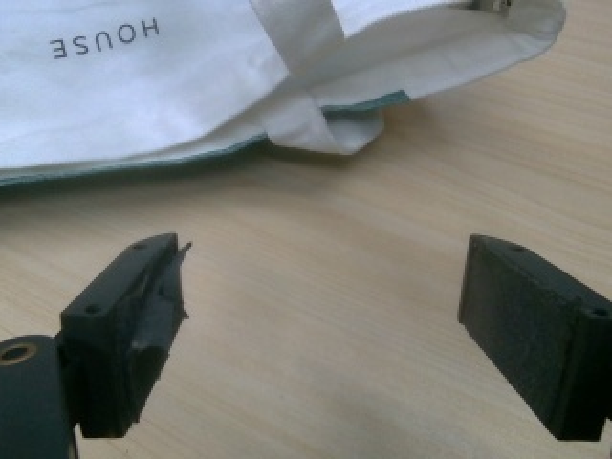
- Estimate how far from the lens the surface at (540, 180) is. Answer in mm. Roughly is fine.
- around 208 mm
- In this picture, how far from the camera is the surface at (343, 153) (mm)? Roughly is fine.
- around 198 mm
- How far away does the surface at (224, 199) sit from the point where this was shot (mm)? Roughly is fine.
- around 188 mm
